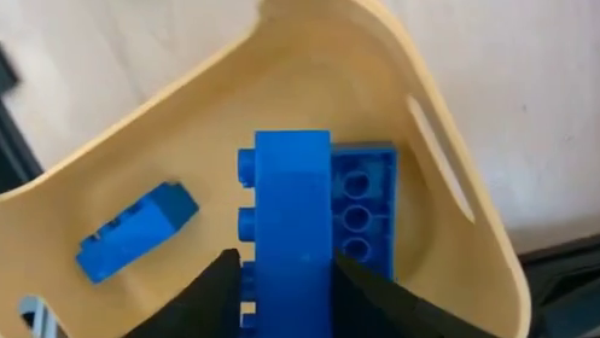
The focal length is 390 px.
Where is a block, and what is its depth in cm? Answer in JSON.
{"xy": [153, 219], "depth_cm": 19.3}
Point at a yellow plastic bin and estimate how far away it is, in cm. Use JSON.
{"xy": [322, 70], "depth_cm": 17.6}
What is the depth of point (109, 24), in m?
0.200
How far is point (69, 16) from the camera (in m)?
0.205
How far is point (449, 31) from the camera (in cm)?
15.9
